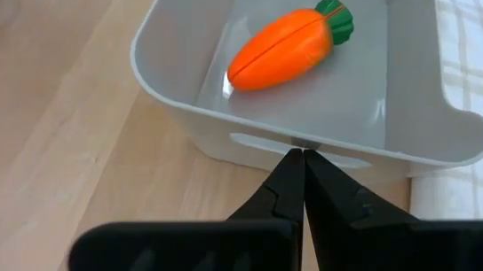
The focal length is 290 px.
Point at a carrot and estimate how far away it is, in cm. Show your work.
Pixel: (288, 41)
Edges: (273, 21), (304, 73)
Size in the image = √((304 − 273)² + (73 − 21)²) = 61 px
Physical size ≈ 3.6 cm
Distance from the camera = focal length × physical size / size in the image = 290 × 3.6 / 61 = 17.1 cm
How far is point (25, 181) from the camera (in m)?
0.151
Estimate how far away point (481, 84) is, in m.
0.193
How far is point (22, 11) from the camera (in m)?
0.196
